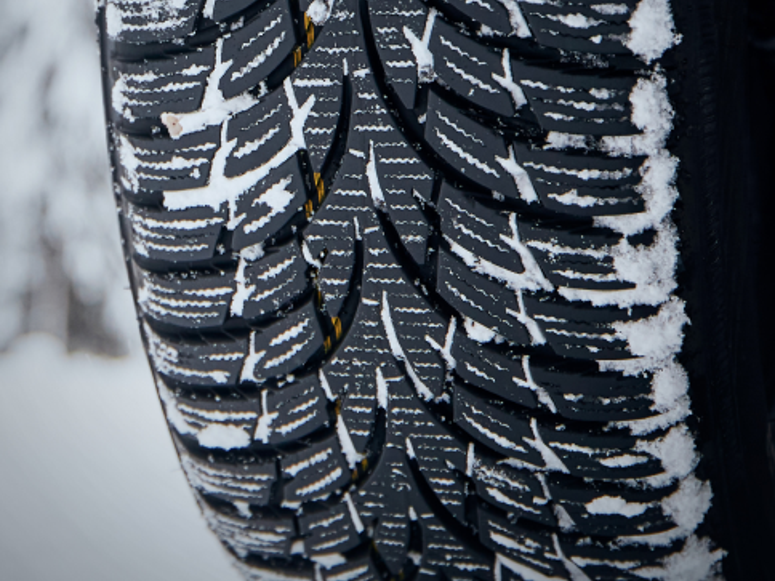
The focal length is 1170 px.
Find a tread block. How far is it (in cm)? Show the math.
Location: (248, 416)
Opposite edges: (170, 421), (327, 410)
Apparent size = √((327 − 170)² + (421 − 410)²) = 157 px
Real size ≈ 6.3 cm
Distance = focal length × real size / apparent size = 1170 × 6.3 / 157 = 46.9 cm
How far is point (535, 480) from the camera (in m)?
0.44
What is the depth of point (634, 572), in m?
0.45
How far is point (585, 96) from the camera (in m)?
0.41
